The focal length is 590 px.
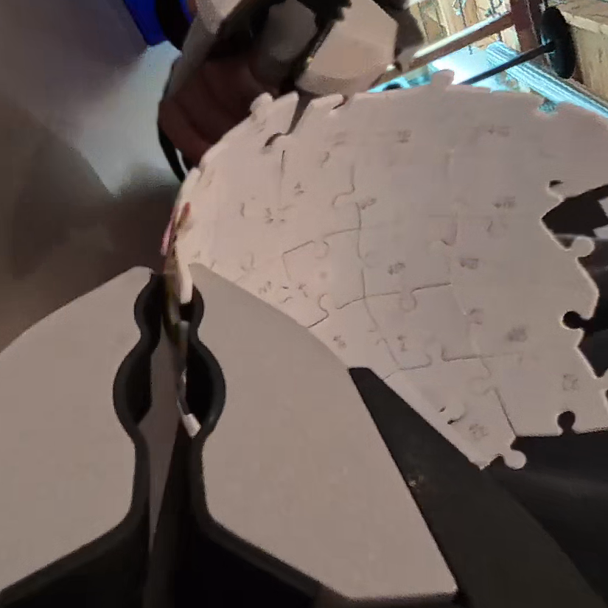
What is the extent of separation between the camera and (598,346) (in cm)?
34.1

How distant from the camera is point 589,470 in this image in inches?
11.60

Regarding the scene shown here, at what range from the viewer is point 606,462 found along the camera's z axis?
0.296m

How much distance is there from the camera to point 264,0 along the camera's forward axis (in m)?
0.208

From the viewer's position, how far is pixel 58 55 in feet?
0.923

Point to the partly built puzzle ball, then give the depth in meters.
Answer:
(410,260), 0.197 meters

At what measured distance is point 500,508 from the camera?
0.079m

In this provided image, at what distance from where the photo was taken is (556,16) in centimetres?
559.5

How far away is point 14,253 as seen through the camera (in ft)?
0.630

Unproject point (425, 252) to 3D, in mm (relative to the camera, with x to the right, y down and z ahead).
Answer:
(33, -16, 196)
